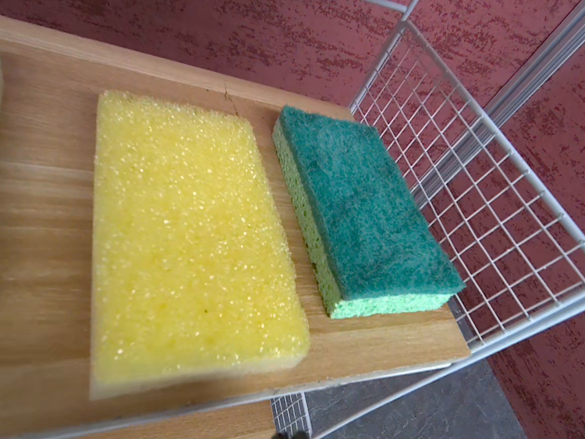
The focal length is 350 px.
**Question:** After an up-down flip of the picture, where would the yellow sponge at pixel (195,303) sit relative to the dark green sponge at pixel (382,267): right or left?
**Answer:** left

**Question:** Were this image turned on its side clockwise, would the yellow sponge at pixel (195,303) be shown above or below the dark green sponge at pixel (382,267)?
**Answer:** above

